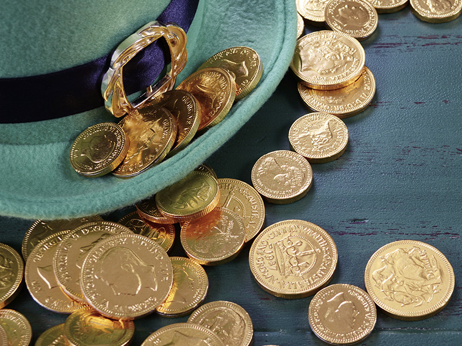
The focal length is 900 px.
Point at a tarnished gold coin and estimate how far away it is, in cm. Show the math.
Pixel: (126, 276)
Opposite edges: (82, 287), (171, 266)
Size in pixels = √((171 - 82)² + (287 - 266)²) = 91 px
Actual size ≈ 3.8 cm
Depth = focal length · actual size / size in pixels = 900 · 3.8 / 91 = 37.6 cm
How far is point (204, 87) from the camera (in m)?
0.41
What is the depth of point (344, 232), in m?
0.41
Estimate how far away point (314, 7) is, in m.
0.49
